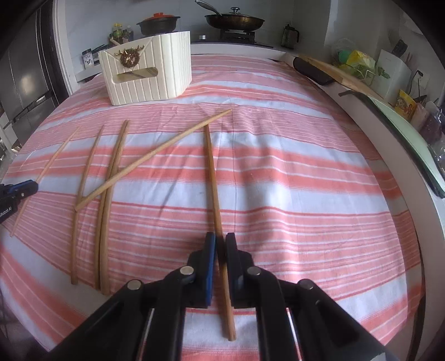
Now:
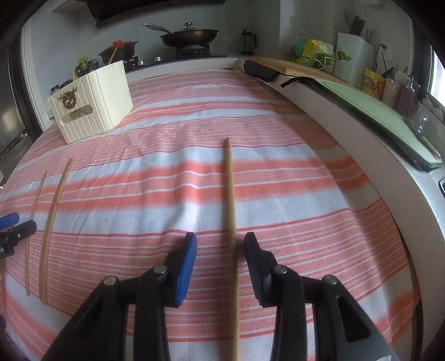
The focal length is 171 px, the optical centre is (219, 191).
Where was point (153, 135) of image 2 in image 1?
[234, 113]
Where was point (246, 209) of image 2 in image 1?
[330, 200]
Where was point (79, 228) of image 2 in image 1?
[162, 199]
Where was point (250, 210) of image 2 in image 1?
[333, 201]
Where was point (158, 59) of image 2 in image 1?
[204, 37]
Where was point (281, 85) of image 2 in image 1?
[339, 94]
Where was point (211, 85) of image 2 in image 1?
[268, 75]
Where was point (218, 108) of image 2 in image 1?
[285, 101]
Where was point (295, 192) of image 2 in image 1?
[359, 192]
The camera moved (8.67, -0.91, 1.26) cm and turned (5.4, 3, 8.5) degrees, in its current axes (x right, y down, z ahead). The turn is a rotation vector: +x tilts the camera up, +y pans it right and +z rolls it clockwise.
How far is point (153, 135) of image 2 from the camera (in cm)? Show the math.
Match in image 1: (234, 113)
Lens distortion: too large to triangulate
Estimated depth ≈ 22.6 cm
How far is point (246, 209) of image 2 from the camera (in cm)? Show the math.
Match in image 1: (330, 200)
Lens distortion: too large to triangulate
Estimated depth ≈ 14.1 cm
